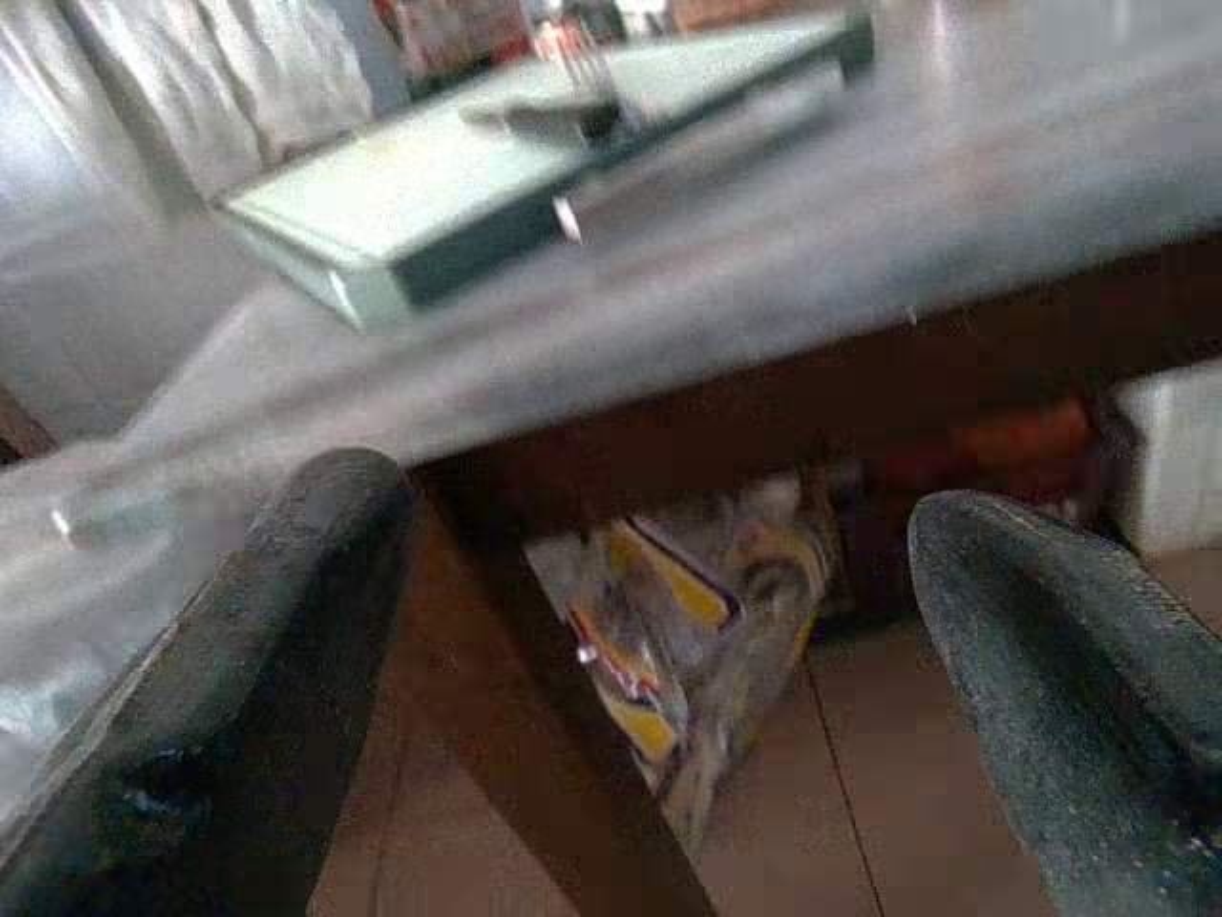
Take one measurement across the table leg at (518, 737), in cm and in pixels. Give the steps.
Physical span ~ 7.9 cm
Opposite edges: (467, 768), (594, 693)
Apparent span = sqrt((594 - 467)**2 + (768 - 693)**2) = 147 px
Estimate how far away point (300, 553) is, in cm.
7.4
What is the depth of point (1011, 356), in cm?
23.3
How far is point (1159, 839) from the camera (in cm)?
6.1
